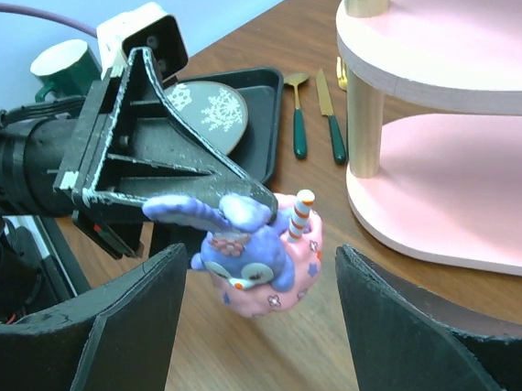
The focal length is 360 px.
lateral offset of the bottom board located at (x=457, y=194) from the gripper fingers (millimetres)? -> Right 181 mm
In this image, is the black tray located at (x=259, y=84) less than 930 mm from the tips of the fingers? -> Yes
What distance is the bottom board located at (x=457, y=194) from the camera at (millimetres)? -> 328 mm
